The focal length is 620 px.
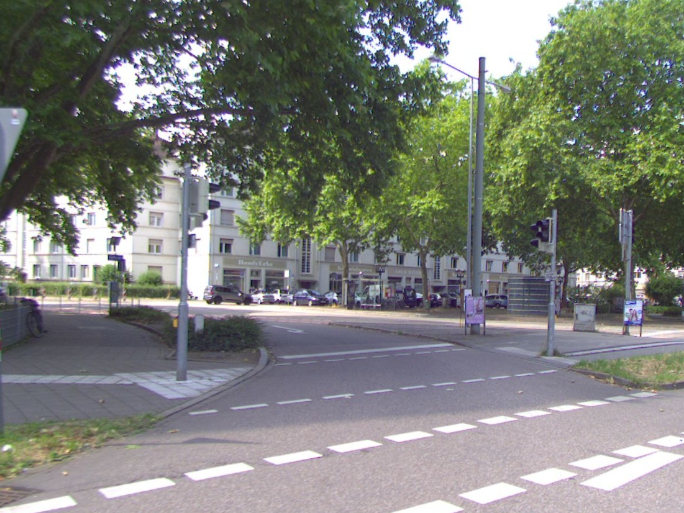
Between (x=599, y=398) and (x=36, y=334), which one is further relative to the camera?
(x=36, y=334)

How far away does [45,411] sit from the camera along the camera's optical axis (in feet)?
24.2

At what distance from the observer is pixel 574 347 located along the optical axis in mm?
16157

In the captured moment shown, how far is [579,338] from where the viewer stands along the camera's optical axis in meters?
18.2

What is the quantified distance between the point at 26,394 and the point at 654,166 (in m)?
33.2

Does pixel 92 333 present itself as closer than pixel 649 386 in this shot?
No

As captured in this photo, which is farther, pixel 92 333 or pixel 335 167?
pixel 335 167

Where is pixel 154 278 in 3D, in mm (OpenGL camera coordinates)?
(-19575, -2297, -66524)

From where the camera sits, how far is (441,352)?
15300mm

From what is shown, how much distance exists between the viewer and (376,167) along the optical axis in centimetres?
2103

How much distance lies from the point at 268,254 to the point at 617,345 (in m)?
56.8

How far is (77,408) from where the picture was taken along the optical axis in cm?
764

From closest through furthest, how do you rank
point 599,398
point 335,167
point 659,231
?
point 599,398
point 335,167
point 659,231

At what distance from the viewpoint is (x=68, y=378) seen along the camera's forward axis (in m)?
10.1

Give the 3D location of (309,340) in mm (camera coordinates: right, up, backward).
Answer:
(-980, -2525, -19241)

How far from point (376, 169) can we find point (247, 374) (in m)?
11.4

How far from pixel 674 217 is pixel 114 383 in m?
40.0

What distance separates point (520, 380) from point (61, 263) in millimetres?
77497

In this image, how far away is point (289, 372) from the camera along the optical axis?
11.5 m

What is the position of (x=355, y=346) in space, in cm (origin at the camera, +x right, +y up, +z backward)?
(37, -239, -1683)

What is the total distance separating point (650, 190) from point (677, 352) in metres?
26.1

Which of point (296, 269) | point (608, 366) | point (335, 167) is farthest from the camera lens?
point (296, 269)

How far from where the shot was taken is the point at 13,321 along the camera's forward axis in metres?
15.8
